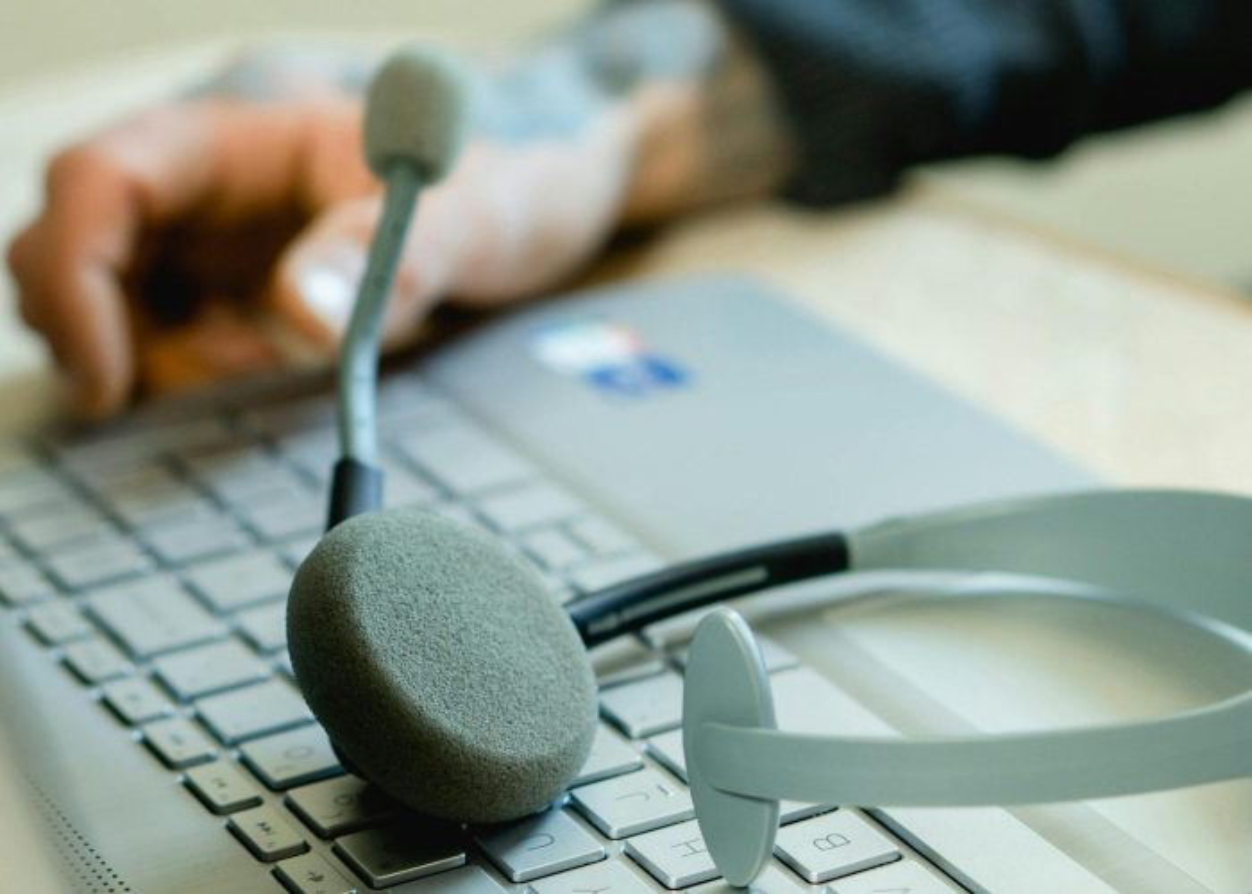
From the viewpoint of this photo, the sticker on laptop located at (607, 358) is 630mm away.
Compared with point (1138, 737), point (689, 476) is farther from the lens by 161mm.
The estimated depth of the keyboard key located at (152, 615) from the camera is 525mm.
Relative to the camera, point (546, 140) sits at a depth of 687mm.
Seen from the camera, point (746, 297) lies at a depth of 659mm.
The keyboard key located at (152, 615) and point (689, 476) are 118mm apart.
